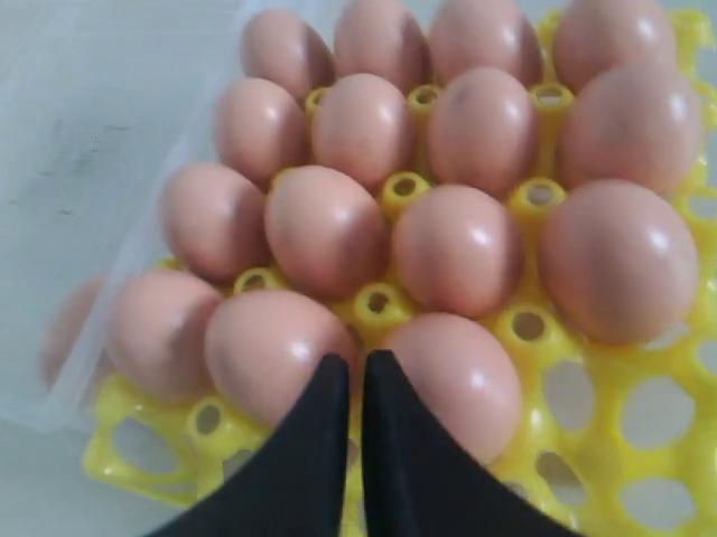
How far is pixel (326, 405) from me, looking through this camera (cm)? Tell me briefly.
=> Pixel (326, 405) sits 9.2 centimeters from the camera.
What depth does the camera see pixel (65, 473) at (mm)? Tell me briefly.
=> The camera sees pixel (65, 473) at a depth of 227 millimeters.
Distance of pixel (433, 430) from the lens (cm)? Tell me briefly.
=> The range from the camera to pixel (433, 430) is 8.5 centimeters.
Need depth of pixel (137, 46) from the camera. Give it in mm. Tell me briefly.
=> Relative to the camera, pixel (137, 46) sits at a depth of 399 millimeters.
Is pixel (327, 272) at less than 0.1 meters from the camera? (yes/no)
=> No
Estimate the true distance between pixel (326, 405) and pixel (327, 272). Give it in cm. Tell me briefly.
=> The Euclidean distance from pixel (326, 405) to pixel (327, 272) measures 6.2 centimeters.
